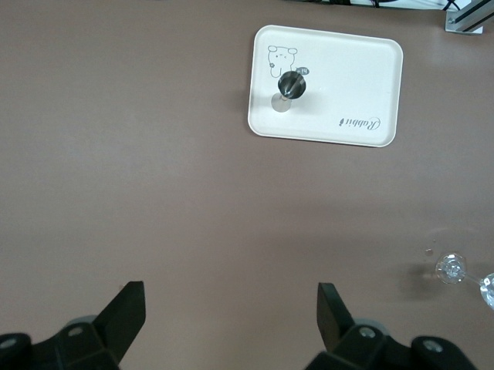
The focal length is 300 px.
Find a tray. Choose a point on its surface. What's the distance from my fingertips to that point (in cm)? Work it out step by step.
Where the fingertips would meet: at (230, 301), depth ≈ 16.4 cm
Tray: at (347, 105), depth ≈ 61.6 cm
Ahead = object depth - fingertip depth = 61.6 - 16.4 = 45.2 cm
Right of the fingertips ≈ 21.3 cm
Down from the fingertips ≈ -23.3 cm
Distance = sqrt(ahead^2 + right^2 + down^2) = sqrt(45.2^2 + 21.3^2 + (-23.3)^2) = 55.1 cm
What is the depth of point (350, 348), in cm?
9.6
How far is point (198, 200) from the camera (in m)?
0.61
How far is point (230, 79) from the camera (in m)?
0.60
